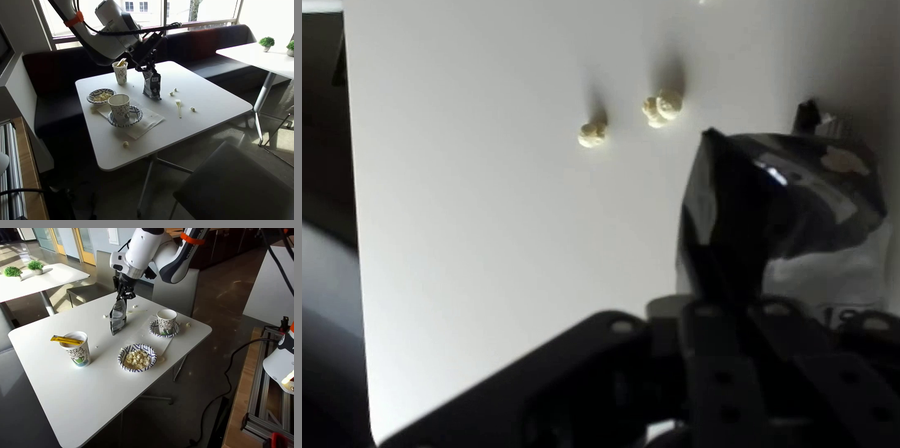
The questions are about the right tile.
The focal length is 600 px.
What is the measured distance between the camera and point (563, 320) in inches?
16.82

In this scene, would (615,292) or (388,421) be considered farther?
(388,421)

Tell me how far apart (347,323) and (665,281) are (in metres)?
0.952

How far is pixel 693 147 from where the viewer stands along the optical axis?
329 mm

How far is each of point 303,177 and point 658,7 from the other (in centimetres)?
120.5

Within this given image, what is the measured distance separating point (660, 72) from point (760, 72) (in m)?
0.056

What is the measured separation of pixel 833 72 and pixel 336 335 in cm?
114.0

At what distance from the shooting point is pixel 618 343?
0.115 m

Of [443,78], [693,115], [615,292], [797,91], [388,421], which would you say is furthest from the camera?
[388,421]

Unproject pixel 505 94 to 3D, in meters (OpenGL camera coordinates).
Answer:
(-0.064, 0.087, -0.400)

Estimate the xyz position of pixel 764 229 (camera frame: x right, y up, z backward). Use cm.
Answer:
(4.4, -0.1, -16.3)

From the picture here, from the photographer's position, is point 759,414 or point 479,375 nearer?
point 759,414

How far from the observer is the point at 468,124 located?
42.9cm

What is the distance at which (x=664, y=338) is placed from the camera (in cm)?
12.7

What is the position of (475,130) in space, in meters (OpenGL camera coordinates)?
(-0.089, 0.066, -0.426)

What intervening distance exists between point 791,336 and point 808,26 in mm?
205

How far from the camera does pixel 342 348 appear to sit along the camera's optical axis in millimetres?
1181

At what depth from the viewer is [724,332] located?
121 mm

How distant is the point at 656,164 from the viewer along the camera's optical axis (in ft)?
1.138

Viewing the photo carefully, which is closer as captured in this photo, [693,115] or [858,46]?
[858,46]

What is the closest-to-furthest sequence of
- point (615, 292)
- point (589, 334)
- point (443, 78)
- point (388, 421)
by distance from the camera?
point (589, 334)
point (615, 292)
point (443, 78)
point (388, 421)

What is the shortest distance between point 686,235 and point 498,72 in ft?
0.878

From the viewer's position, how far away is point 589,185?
0.379 meters
